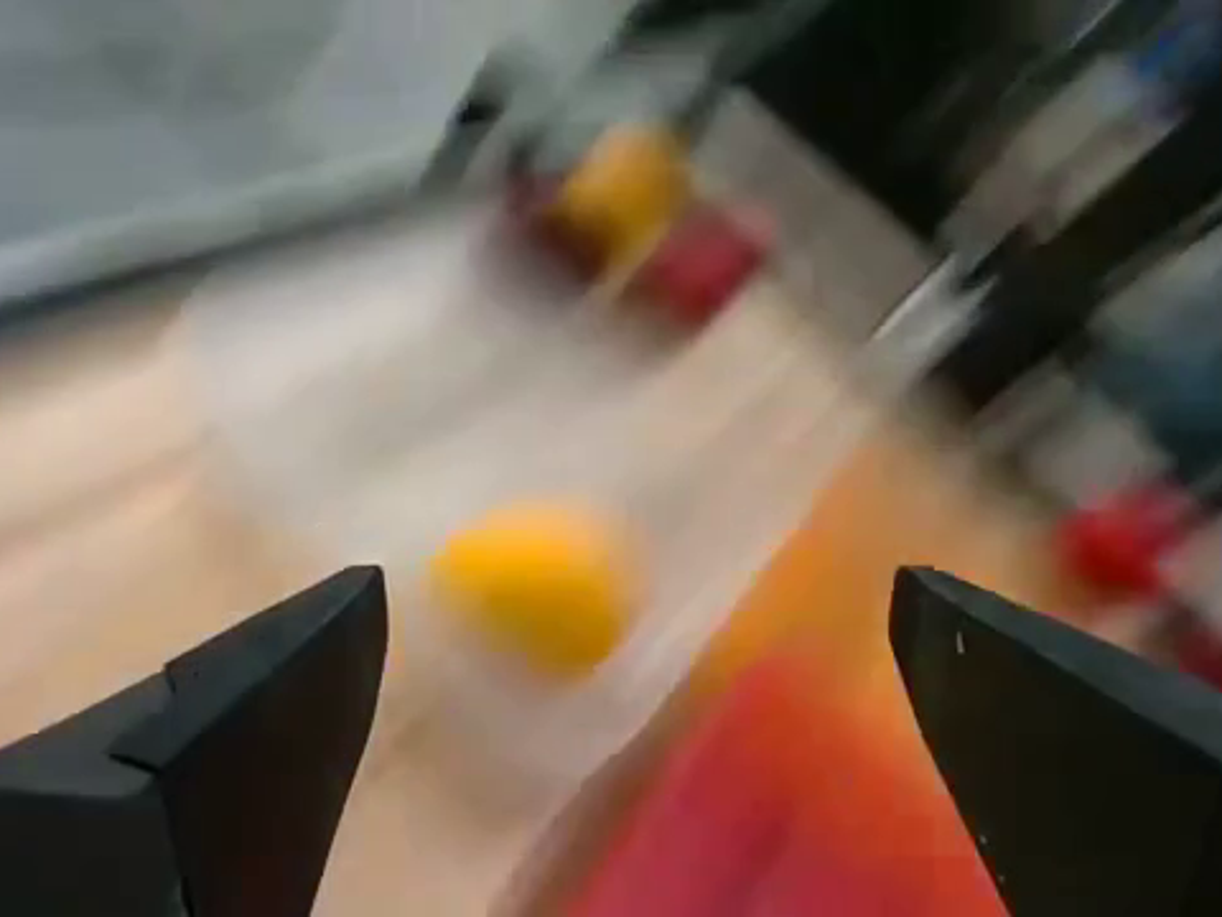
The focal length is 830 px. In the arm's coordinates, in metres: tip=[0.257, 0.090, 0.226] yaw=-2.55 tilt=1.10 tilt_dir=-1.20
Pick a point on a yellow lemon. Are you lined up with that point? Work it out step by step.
Yellow lemon: at (530, 571)
Where the gripper would land if lowered straight down: below the image
Error right in the image ≈ 0.046 m
Error up in the image ≈ 0.124 m
Image right, in the arm's axes = (cos(yaw), sin(yaw)) = (cos(-2.55), sin(-2.55)) = (-0.830, -0.558)
Image up, in the arm's axes = (-sin(yaw), cos(yaw)) = (0.558, -0.830)
Move = error right × image right + error up × image up = 0.046 × (-0.830, -0.558) + 0.124 × (0.558, -0.830) = (0.031, -0.129) m
Goal = tip + move = (0.257, 0.090) + (0.031, -0.129) = (0.288, -0.039) m
Distance to move = √(0.031² + (-0.129)²) = 0.133 m
Lined up (within 0.02 m)? 0.133 ≥ 0.02, so no
